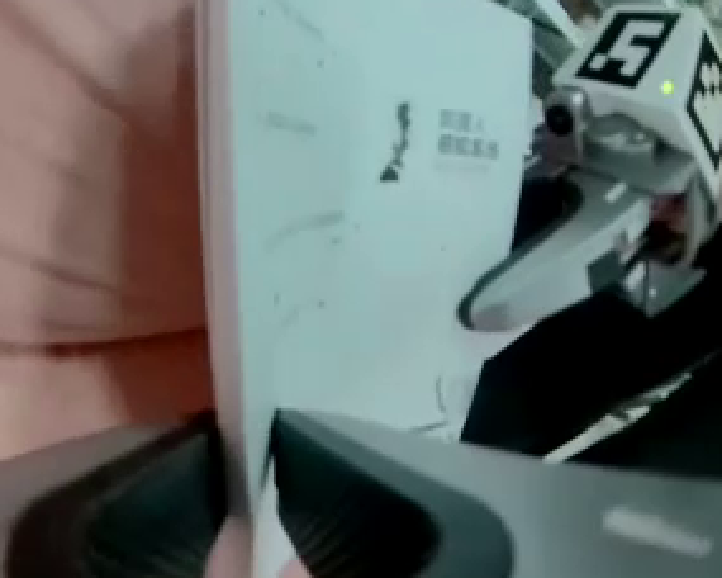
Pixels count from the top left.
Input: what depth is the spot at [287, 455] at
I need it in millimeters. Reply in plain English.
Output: The depth at the spot at [287, 455] is 107 millimeters.
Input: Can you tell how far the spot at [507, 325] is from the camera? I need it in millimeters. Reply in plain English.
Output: From the lens, the spot at [507, 325] is about 175 millimeters away.
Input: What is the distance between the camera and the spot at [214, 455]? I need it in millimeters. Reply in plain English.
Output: The picture puts the spot at [214, 455] at a depth of 101 millimeters.
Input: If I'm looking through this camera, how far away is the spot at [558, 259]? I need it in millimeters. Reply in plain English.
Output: The spot at [558, 259] sits 163 millimeters from the camera.
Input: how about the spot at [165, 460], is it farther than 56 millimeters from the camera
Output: Yes
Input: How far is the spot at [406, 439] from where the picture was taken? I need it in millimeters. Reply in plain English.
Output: In camera coordinates, the spot at [406, 439] has a depth of 98 millimeters.
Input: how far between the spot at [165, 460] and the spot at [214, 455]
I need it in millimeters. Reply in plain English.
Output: A string stretched from the spot at [165, 460] to the spot at [214, 455] would measure 23 millimeters.
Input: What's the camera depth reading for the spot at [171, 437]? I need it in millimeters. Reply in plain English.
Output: From the lens, the spot at [171, 437] is about 87 millimeters away.
